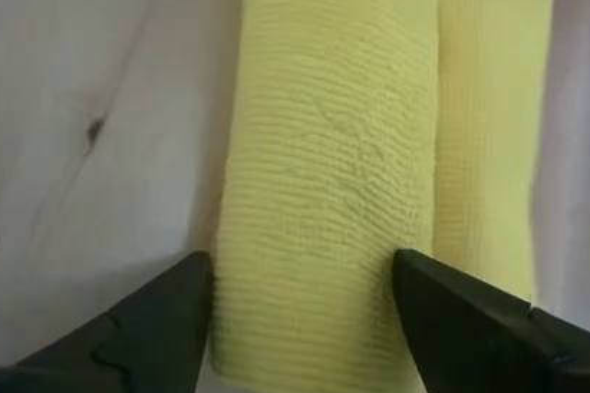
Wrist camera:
what's the side-to-side gap from the fingers to the yellow towel at 330,162
Use centimeters. Reply in plain English.
0.6 centimetres right, roughly.
What's the vertical misalignment between the gripper heading and the yellow towel at 330,162, seen in the wrist cam (centimeters)? Reply in plain English.
Offset is 2.5 centimetres up.
Could you estimate how far the yellow towel at 330,162 is from the camera (centimeters)? Reply in plain English.
Maybe 10.2 centimetres.
